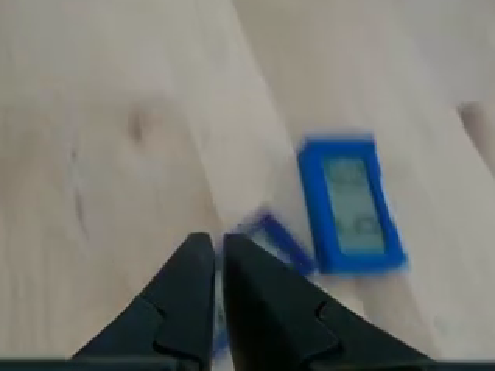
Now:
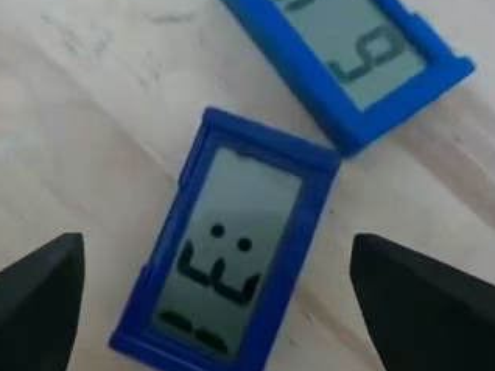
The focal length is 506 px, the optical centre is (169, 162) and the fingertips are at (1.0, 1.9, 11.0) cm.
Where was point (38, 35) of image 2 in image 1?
[191, 122]
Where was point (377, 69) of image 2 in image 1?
[360, 235]
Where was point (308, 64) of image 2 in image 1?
[327, 213]
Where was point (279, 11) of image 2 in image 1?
[325, 181]
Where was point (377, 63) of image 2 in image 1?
[361, 232]
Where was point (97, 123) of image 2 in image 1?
[196, 185]
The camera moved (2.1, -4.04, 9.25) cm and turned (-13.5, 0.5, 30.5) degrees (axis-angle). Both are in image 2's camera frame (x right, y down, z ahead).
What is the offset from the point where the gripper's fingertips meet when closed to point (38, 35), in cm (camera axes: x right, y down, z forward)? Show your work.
In image 1: (191, 122)
Lens distortion: small
With the camera's turn undone = (191, 122) rotated by (13.5, -0.5, -30.5) degrees = (131, -2)
Shift in x = 131 - 38 = 93 px
Pixels from centre = 131 - 169 = -38 px
Depth = (focal length * move right - pixels from centre * move ahead) / shift = (506 * 2.1 - (-38) * 9.25) / 93 = (1062.6 - (-351.5)) / 93 = 1414.1 / 93 = 15.2 cm
Right of the camera = (x - centre x) * depth / focal length = (38 - 169) * 15.2 / 506 = -3.9 cm
Down from the camera = (y - centre y) * depth / focal length = (35 - 162) * 15.2 / 506 = -3.8 cm
From the fingertips = (right, down, depth) - fingertips = (-3.9, -3.8, 15.2) - (1.0, 1.9, 11.0) = (-4.9, -5.7, 4.2) cm
Between the fingers? no
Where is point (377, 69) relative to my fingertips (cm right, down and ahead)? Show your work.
In image 1: (360, 235)
Lens distortion: small
With the camera's turn undone = (360, 235) rotated by (13.5, -0.5, -30.5) degrees = (338, 13)
Shift in y = 13 - 69 = -56 px
Pixels from centre = 13 - 162 = -149 px
Depth = (focal length * move down - pixels from centre * move ahead) / shift = (506 * (-4.04) - (-149) * 9.25) / (-56) = (-2044.24 - (-1378.25)) / (-56) = -665.99 / (-56) = 11.9 cm
Right of the camera = (x - centre x) * depth / focal length = (377 - 169) * 11.9 / 506 = 4.9 cm
Down from the camera = (y - centre y) * depth / focal length = (69 - 162) * 11.9 / 506 = -2.2 cm
From the fingertips = (right, down, depth) - fingertips = (4.9, -2.2, 11.9) - (1.0, 1.9, 11.0) = (3.9, -4.1, 0.9) cm
Between the fingers? no
